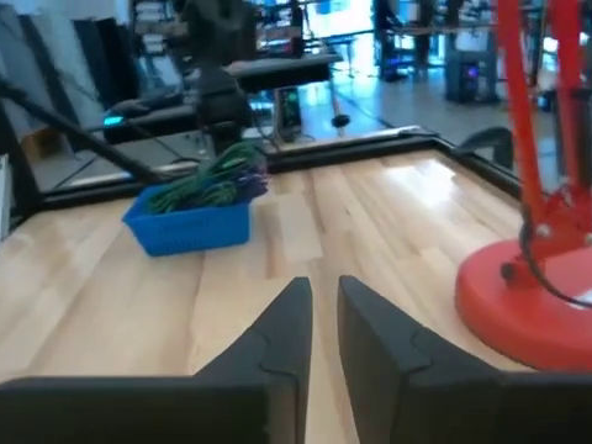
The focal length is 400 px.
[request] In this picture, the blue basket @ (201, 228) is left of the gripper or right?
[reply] Left.
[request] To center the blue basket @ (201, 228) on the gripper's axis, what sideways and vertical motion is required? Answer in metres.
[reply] Left: 0.11 metres and down: 0.11 metres.
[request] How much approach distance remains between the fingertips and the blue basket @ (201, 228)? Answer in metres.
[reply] 0.34 metres.
